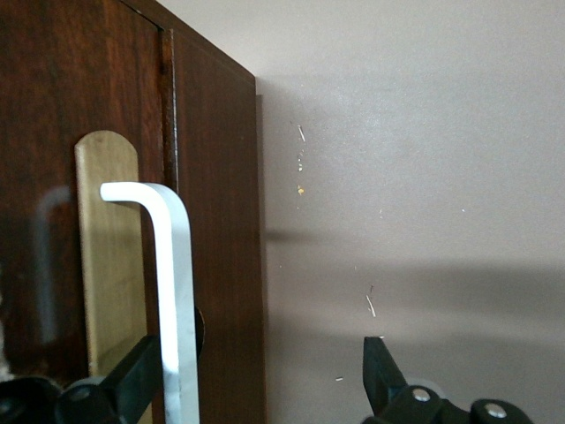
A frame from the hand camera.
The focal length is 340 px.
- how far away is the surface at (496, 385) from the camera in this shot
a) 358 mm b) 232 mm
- b)
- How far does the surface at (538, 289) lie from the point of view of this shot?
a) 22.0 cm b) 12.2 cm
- a)
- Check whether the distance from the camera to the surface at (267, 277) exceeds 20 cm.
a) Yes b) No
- a)
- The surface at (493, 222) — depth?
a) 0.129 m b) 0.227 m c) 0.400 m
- b)
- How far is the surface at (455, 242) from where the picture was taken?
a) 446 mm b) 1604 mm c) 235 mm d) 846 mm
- c)
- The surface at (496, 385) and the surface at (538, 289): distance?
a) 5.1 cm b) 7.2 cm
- b)
